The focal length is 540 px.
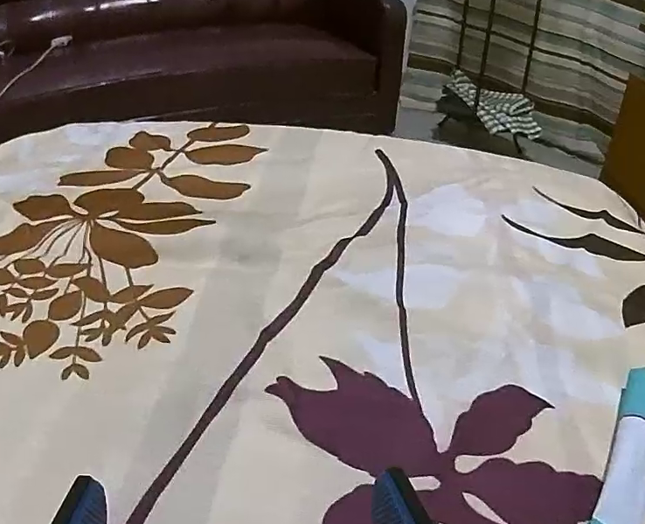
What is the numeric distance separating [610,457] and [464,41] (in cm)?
208.0

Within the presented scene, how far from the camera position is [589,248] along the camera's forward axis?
0.329 metres

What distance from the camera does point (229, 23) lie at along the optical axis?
5.963ft

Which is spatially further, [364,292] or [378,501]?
[364,292]

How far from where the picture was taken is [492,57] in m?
1.946

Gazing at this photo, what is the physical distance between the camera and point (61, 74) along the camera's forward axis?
1.342 metres

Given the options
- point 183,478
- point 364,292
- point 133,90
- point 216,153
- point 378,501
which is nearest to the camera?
point 378,501

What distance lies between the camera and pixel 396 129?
205.7cm

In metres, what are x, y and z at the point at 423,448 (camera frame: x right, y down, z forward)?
(0.035, 0.061, 0.172)

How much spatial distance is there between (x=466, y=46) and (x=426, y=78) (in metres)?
0.275

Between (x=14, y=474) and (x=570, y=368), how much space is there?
220 millimetres

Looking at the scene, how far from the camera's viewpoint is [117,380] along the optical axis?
18.1 cm

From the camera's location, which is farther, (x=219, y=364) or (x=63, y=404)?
(x=219, y=364)

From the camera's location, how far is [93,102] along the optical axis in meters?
1.336

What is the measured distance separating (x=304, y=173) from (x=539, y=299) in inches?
7.10

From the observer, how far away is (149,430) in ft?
0.539

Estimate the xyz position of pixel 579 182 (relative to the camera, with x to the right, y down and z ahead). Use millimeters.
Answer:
(225, -76, 428)

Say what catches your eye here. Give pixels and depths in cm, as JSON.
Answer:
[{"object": "dark brown sofa", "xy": [100, 18], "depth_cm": 160.3}, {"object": "white box", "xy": [627, 464], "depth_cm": 16.5}]
